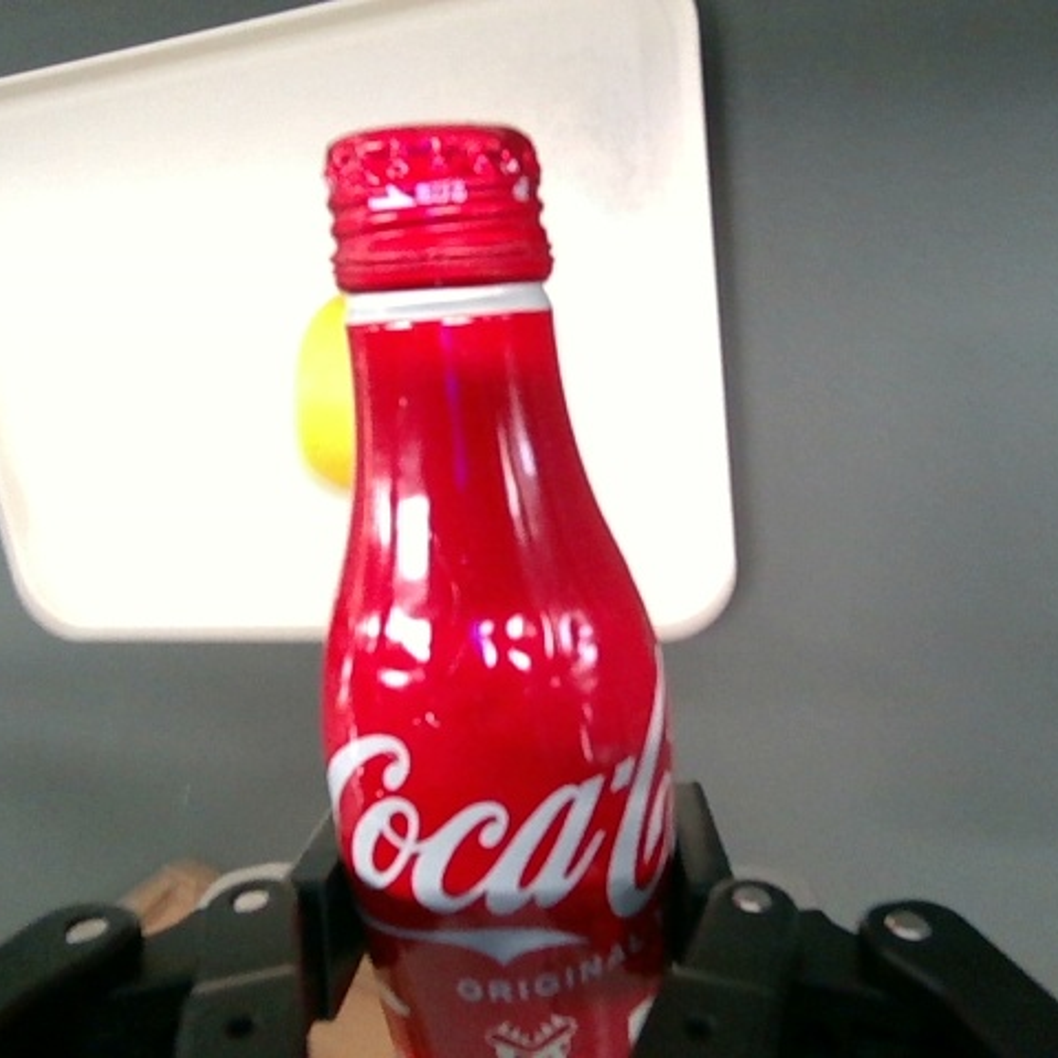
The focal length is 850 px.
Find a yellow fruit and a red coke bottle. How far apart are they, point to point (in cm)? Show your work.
Yellow fruit: pixel (320, 397), depth ≈ 32.8 cm
Red coke bottle: pixel (488, 662), depth ≈ 9.8 cm
Gap across the image ≈ 10.9 cm
Depth gap = 32.8 - 9.8 = 23.0 cm
Total distance = sqrt(gap across the image^2 + depth gap^2) = sqrt(10.9^2 + 23.0^2) = 25.5 cm
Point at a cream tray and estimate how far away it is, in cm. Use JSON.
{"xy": [117, 289], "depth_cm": 40.2}
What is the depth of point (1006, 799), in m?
0.358
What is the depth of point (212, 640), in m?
0.440
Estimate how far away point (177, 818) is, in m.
0.476
